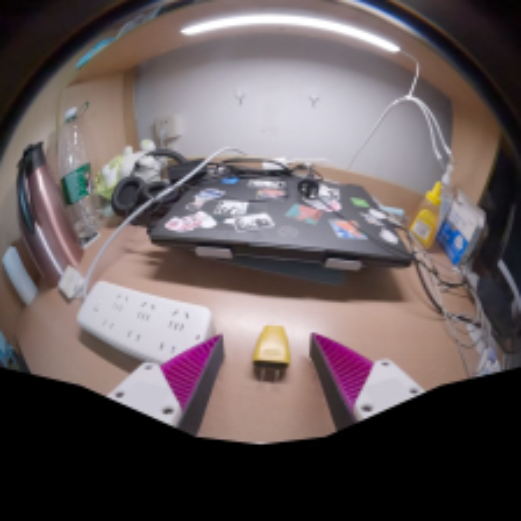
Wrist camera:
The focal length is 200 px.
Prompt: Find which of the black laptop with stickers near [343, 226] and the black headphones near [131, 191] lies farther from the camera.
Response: the black headphones

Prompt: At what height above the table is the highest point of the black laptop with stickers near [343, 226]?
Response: 2.5 inches

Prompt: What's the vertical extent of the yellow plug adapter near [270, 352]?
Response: 0.9 inches

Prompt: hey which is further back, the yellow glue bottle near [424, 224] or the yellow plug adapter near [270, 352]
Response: the yellow glue bottle

